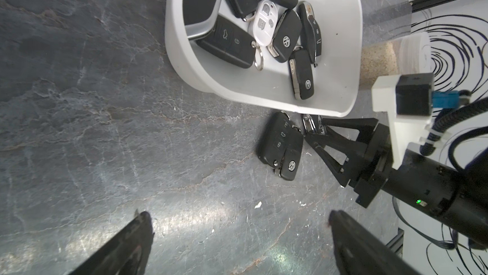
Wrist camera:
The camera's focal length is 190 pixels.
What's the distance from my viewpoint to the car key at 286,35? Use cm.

about 23.6 centimeters

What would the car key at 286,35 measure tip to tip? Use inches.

about 2.6 inches

